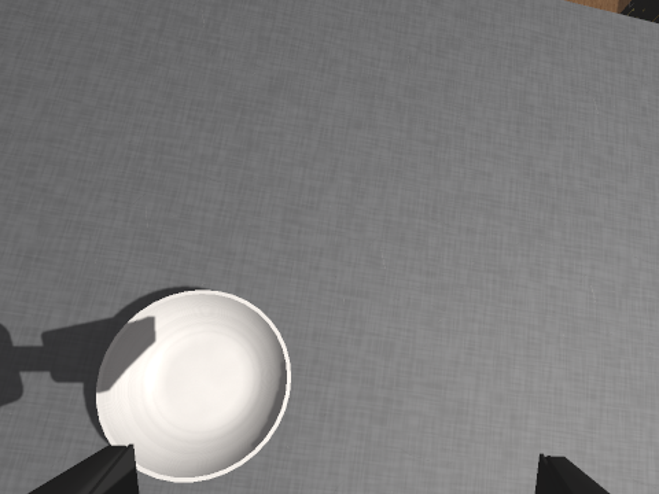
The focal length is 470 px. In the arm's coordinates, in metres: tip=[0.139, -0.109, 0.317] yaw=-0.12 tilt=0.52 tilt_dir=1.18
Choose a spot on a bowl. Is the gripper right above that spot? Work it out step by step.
Bowl: pixel (194, 384)
Where the gripper would land: (313, 403)
Offset right in the image ≈ -0.095 m
Offset up in the image ≈ 0.013 m
Image right, in the arm's axes = (cos(yaw), sin(yaw)) = (cos(-0.12), sin(-0.12)) = (0.993, -0.120)
Image up, in the arm's axes = (-sin(yaw), cos(yaw)) = (0.120, 0.993)
Move = offset right × image right + offset up × image up = -0.095 × (0.993, -0.120) + 0.013 × (0.120, 0.993) = (-0.093, 0.024) m
Goal = tip + move = (0.139, -0.109) + (-0.093, 0.024) = (0.046, -0.085) m
Length of the move = √((-0.093)² + 0.024²) = 0.096 m
Lined up (within 0.02 m)? 0.096 ≥ 0.02, so no
